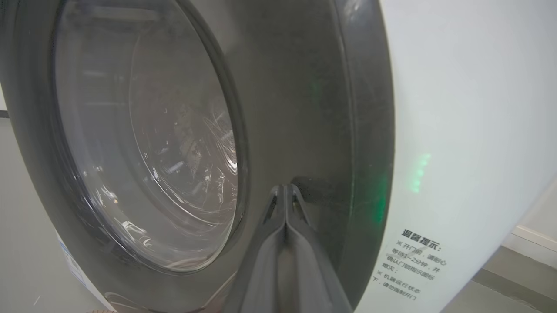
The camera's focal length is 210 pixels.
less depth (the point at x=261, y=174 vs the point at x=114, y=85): the point at x=261, y=174
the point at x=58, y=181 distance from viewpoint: 25.6 cm
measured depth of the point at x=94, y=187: 27.0 cm
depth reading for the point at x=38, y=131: 23.4 cm
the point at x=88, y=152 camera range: 26.1 cm
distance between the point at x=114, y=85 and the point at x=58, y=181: 14.8 cm
